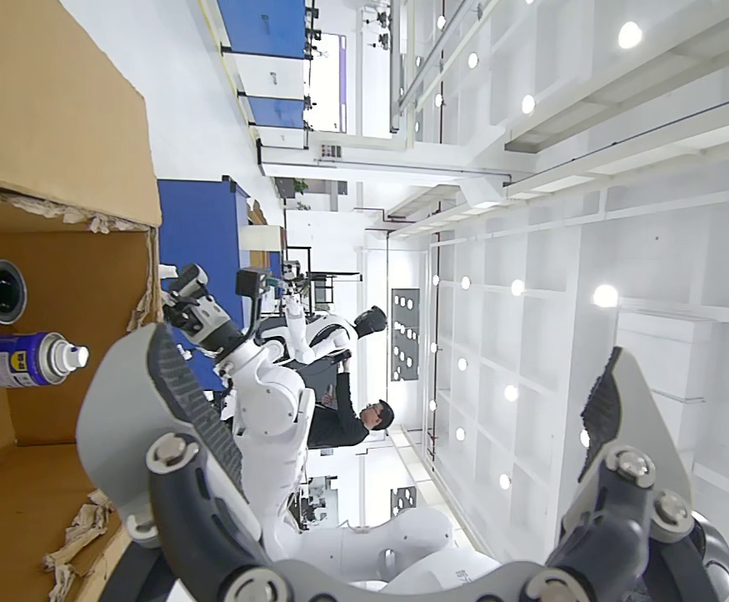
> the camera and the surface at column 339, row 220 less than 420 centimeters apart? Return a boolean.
false
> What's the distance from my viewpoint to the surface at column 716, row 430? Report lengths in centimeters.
About 500.1 centimeters.
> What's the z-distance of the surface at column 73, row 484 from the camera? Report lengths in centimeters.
It's about 34.6 centimeters away.
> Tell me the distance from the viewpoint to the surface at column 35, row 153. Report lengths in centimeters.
The surface at column 35, row 153 sits about 22.9 centimeters away.
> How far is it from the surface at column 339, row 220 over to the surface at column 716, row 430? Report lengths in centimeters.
I get 811.8 centimeters.
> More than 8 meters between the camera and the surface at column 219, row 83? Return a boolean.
false
